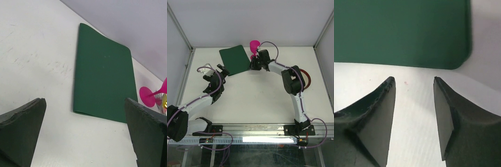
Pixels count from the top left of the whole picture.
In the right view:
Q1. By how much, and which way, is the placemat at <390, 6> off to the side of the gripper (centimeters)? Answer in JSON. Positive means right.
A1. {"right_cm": -2.5}

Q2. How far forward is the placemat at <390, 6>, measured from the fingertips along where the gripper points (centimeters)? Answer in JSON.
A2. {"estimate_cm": 7.3}

